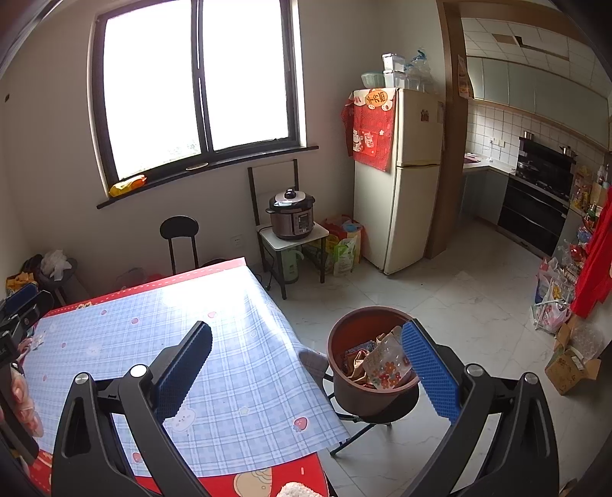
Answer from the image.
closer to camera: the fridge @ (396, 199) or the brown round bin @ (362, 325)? the brown round bin
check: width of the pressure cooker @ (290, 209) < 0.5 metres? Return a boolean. true
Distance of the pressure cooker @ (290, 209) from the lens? roughly 1.34 metres
